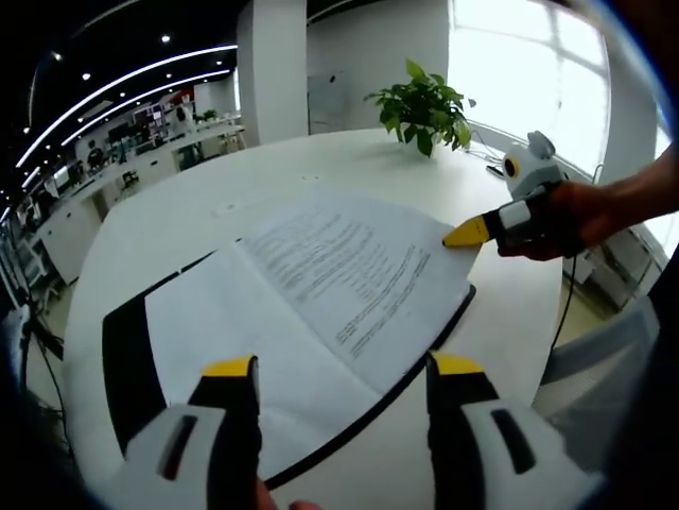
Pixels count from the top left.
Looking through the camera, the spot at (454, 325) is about 0.226 metres away.
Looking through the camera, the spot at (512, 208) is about 0.165 metres away.
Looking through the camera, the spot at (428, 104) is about 0.607 metres away.
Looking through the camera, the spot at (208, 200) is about 0.478 metres away.
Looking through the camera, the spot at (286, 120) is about 2.465 metres away.
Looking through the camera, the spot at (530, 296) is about 0.247 metres away.
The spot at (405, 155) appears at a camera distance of 0.769 metres.
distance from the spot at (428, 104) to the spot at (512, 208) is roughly 0.664 metres
